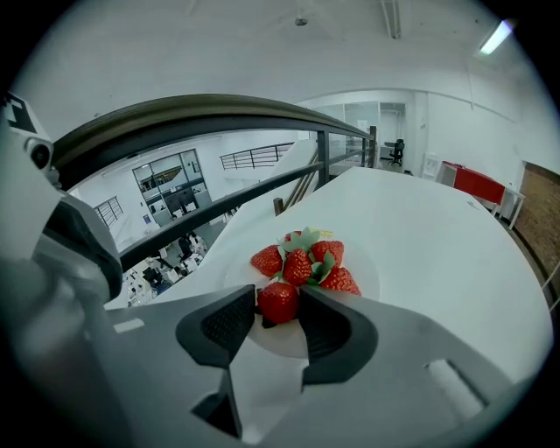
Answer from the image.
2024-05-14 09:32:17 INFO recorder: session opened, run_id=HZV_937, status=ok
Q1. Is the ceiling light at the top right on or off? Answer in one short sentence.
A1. The ceiling light is on.

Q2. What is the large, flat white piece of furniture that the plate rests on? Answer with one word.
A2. Table

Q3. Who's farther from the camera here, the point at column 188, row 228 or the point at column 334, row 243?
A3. The point at column 188, row 228

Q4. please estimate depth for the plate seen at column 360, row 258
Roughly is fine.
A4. Roughly 5in

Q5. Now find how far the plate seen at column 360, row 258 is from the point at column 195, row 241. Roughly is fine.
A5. Roughly 222in

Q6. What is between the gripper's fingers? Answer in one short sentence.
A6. A red strawberry is between the gripper's fingers.

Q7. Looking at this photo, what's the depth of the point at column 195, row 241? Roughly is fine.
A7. Roughly 182in

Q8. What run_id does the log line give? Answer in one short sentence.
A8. The run_id is HZV_937.

